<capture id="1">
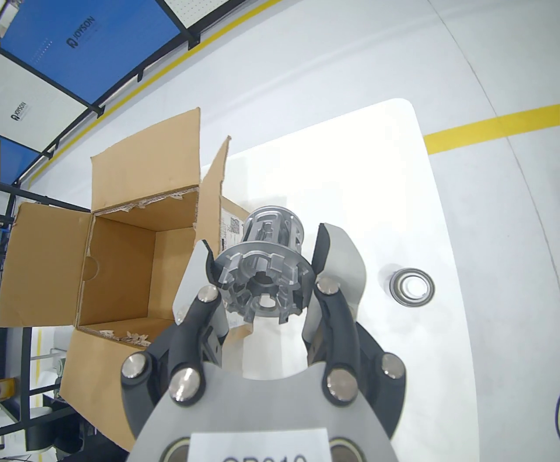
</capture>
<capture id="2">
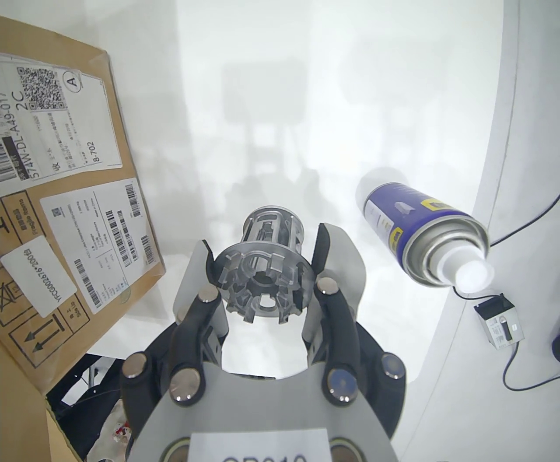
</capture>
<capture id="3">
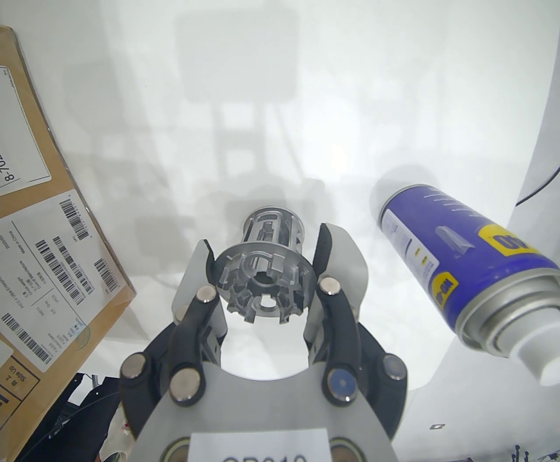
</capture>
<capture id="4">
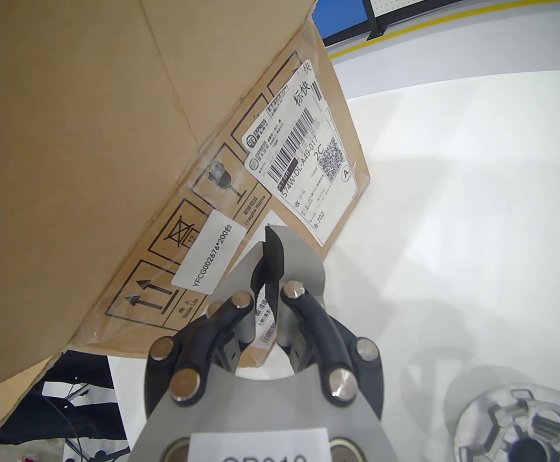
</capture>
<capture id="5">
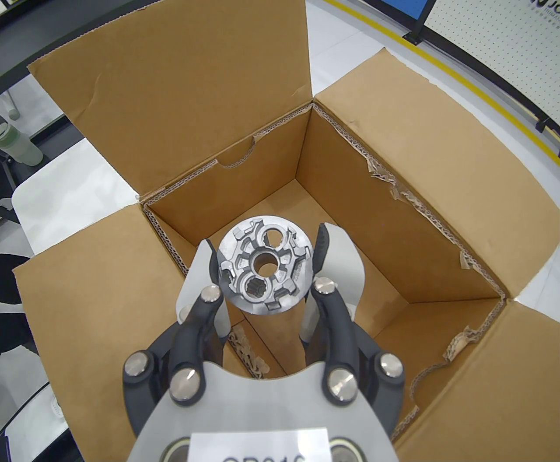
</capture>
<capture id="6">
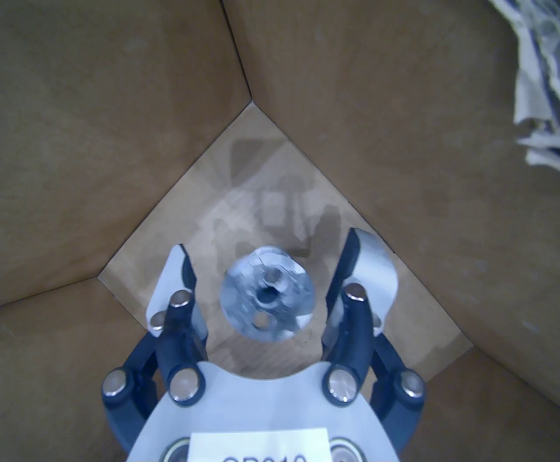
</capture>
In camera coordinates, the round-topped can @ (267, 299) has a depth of 14 cm.
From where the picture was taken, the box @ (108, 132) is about 10 cm away.
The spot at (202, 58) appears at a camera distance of 10 cm.
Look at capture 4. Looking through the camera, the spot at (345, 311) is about 18 cm away.
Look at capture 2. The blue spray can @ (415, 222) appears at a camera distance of 12 cm.
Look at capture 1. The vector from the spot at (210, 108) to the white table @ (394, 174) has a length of 161 cm.
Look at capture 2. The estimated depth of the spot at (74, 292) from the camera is 16 cm.
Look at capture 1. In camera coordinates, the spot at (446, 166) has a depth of 83 cm.
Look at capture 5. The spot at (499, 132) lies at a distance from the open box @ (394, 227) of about 189 cm.
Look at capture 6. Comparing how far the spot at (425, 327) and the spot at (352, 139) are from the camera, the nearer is the spot at (352, 139).
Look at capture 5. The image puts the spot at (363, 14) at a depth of 166 cm.
